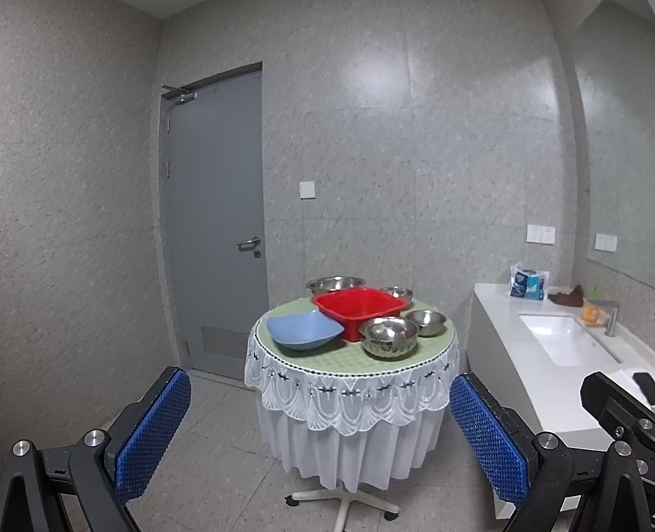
Prompt: distance camera the spot at (219,495)
Answer in meters.
Response: 1.11

Prompt: Report the depth value at the spot at (231,357). Answer in meters.
Response: 2.24

Prompt: How far is the spot at (339,27) from me, looking through this camera? Answer in meters.
Response: 1.53

Prompt: Along the viewing direction, how far away is the spot at (372,198)? Answer in meters.
Response: 1.69

Prompt: Give me the depth of the spot at (239,394). Answer in meters.
Response: 1.97

